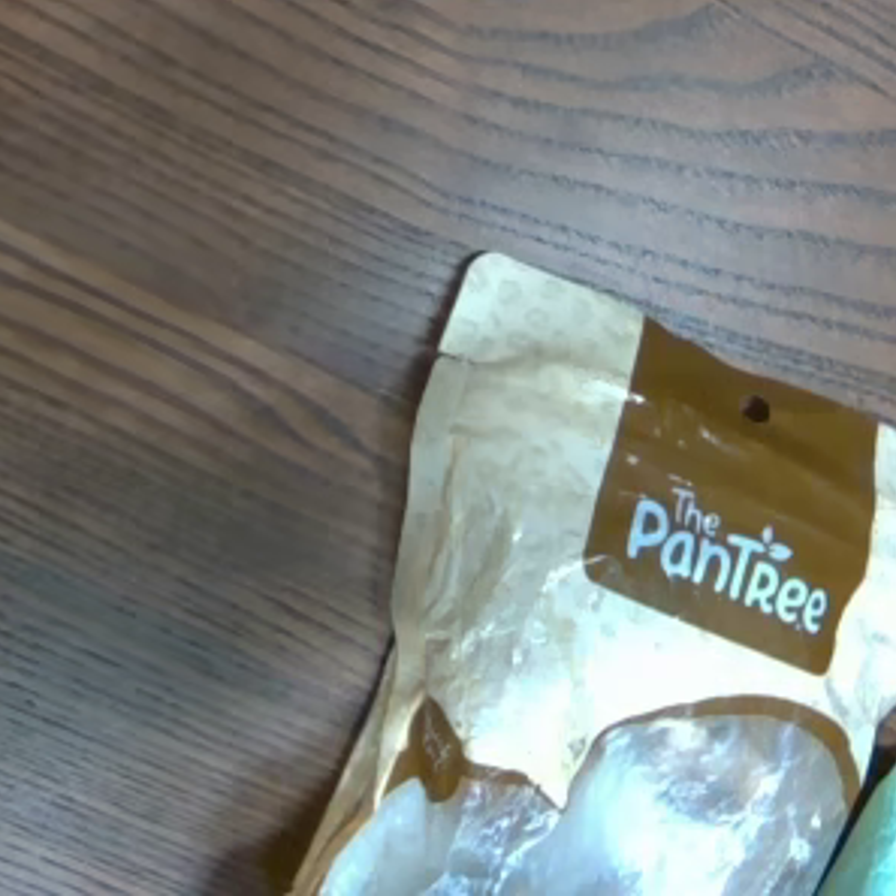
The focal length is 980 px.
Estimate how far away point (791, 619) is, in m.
0.219
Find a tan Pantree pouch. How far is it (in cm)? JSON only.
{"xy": [698, 550], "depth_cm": 21.4}
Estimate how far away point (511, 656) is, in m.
0.208
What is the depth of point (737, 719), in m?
0.220
